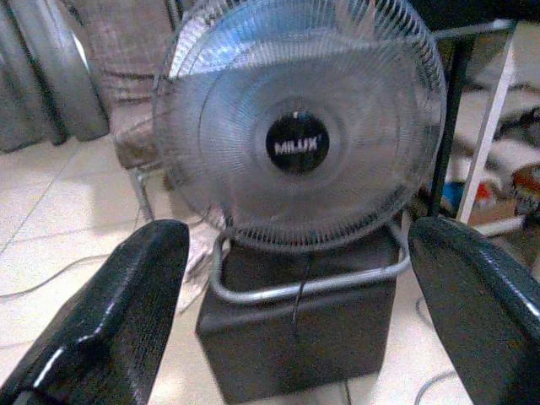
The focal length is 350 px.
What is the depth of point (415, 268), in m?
0.102
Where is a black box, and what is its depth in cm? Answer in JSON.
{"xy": [300, 329], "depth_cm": 63.3}
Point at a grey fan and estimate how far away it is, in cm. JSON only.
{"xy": [299, 126], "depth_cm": 47.4}
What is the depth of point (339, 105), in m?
0.481
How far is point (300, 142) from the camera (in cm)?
47.7
